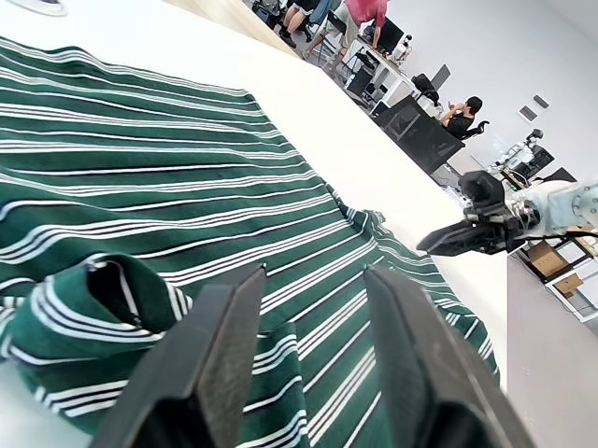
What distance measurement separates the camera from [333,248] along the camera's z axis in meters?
0.272

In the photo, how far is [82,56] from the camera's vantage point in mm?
241

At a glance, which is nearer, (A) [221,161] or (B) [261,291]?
(B) [261,291]

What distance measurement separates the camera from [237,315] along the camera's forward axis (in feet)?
0.235

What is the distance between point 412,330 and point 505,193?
1.264 ft

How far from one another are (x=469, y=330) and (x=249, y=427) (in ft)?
0.822

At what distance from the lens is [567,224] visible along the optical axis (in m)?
0.342

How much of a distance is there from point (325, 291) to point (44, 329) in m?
0.165

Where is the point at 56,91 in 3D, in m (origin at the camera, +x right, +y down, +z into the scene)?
(-0.179, -0.109, 0.202)

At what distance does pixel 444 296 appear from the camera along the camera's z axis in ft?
1.057

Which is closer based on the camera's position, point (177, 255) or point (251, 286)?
point (251, 286)

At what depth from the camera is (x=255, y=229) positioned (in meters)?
0.222

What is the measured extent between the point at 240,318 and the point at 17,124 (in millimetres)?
204

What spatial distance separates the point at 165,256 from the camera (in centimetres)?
16.1

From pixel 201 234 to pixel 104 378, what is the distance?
9.7cm

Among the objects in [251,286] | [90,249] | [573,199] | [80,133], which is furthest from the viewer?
[573,199]

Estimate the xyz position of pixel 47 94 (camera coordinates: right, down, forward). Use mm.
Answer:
(-180, -104, 195)

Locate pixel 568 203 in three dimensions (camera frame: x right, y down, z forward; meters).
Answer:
(0.314, -0.047, 0.336)

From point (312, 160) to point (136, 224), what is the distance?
279 mm

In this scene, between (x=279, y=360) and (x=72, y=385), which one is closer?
(x=72, y=385)

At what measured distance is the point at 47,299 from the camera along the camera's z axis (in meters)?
0.095

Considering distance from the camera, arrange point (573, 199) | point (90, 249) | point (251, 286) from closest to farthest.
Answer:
1. point (251, 286)
2. point (90, 249)
3. point (573, 199)

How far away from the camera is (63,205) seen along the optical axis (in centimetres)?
13.5
